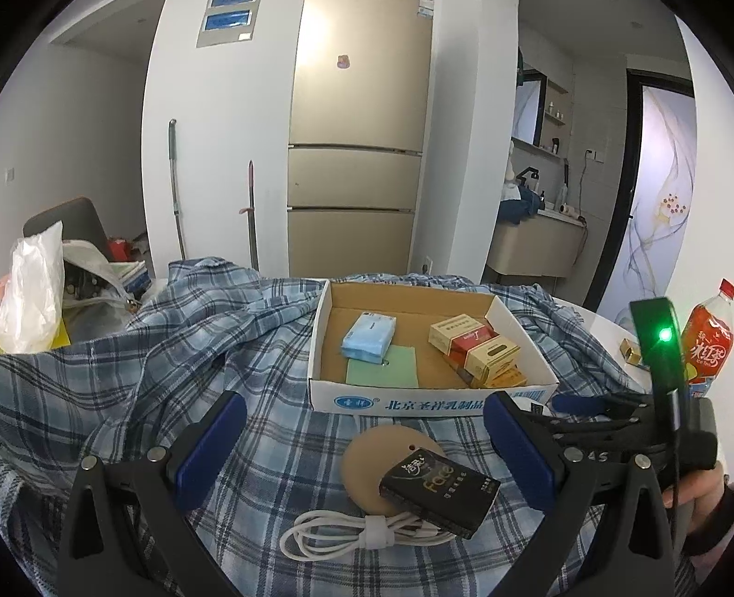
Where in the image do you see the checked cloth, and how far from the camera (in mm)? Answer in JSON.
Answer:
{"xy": [133, 368], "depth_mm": 201}

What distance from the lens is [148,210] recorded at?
127.3 centimetres

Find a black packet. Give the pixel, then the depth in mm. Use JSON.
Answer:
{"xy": [440, 489], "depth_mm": 129}

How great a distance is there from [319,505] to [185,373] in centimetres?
16.5

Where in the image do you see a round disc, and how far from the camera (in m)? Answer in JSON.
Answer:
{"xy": [366, 456], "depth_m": 0.181}

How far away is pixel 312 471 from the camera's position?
0.596 ft

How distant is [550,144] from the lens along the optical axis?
1.563 m

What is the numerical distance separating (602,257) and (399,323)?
1.994m

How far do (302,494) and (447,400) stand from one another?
5.47 inches

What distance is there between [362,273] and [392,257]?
0.145 meters

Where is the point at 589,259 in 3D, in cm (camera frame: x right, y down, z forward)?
(161.8, -30.4, 159.5)

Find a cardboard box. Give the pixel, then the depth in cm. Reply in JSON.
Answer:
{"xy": [412, 405], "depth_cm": 22.4}

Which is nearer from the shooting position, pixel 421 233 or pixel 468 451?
pixel 468 451

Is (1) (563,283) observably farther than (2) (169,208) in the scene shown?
Yes

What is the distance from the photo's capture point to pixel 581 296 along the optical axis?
1.706 m

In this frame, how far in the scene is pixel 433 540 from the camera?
13.2 cm

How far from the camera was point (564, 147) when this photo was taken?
1.580 metres

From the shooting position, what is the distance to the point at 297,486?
0.553ft

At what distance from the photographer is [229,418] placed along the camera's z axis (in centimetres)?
8.7

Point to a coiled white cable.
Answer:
[357, 535]

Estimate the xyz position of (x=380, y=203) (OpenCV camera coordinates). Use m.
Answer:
(0.053, -0.383, 1.102)

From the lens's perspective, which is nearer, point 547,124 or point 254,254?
point 254,254

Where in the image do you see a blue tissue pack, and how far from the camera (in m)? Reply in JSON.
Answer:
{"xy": [368, 338], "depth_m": 0.283}
